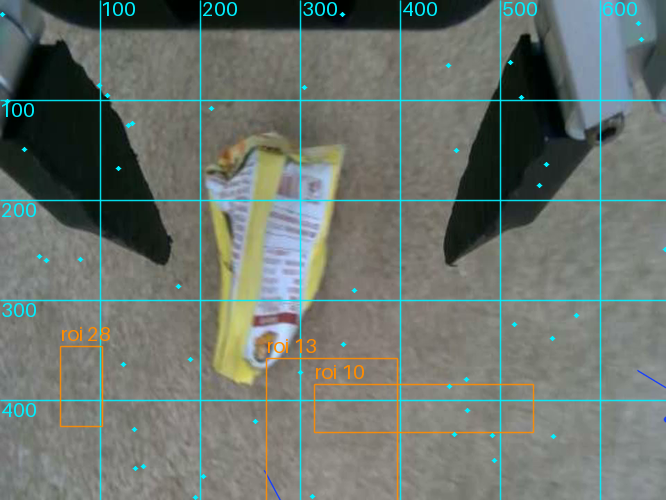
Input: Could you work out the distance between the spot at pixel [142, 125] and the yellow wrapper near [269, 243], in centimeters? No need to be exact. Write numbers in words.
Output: Ten centimetres
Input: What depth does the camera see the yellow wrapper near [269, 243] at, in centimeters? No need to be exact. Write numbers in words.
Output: Sixteen centimetres
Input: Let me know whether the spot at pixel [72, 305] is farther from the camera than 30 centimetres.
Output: No
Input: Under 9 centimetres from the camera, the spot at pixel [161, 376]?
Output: No
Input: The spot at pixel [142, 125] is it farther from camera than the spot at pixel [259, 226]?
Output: Yes
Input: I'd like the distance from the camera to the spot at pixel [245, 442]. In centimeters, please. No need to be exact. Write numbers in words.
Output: Nineteen centimetres
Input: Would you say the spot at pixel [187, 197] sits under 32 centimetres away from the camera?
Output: Yes
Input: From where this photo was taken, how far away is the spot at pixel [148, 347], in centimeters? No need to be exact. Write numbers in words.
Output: Nineteen centimetres
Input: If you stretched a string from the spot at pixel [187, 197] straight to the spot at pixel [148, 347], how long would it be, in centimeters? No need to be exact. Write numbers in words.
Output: Seven centimetres
